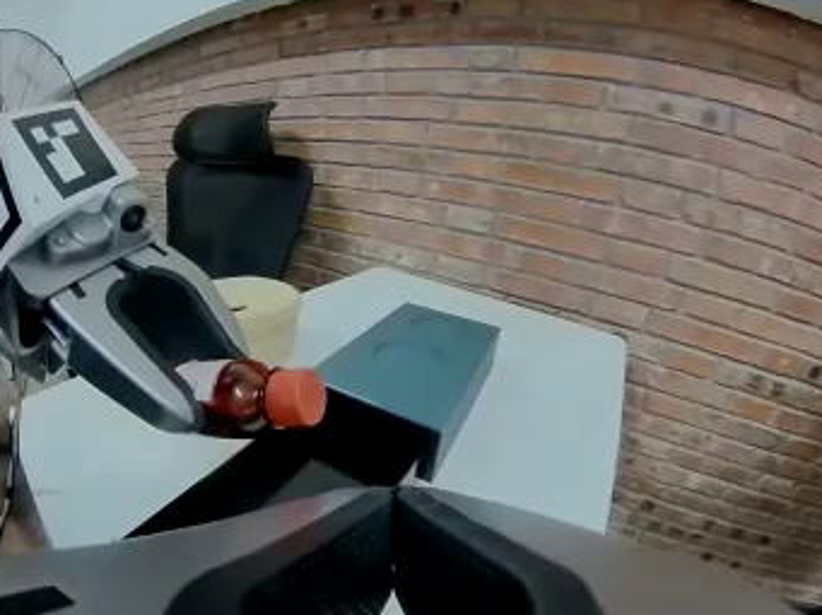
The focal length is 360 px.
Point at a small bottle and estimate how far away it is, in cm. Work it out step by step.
Position in the image: (242, 394)
Edges: (250, 357), (255, 430)
Span in pixels = √((255 − 250)² + (430 − 357)²) = 73 px
Actual span ≈ 3.9 cm
Distance from the camera = focal length × actual span / span in pixels = 360 × 3.9 / 73 = 19.2 cm
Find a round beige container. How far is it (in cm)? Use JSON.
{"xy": [263, 305], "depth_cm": 47.7}
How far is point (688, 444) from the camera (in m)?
0.694
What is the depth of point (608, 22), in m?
0.529
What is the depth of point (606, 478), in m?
0.342
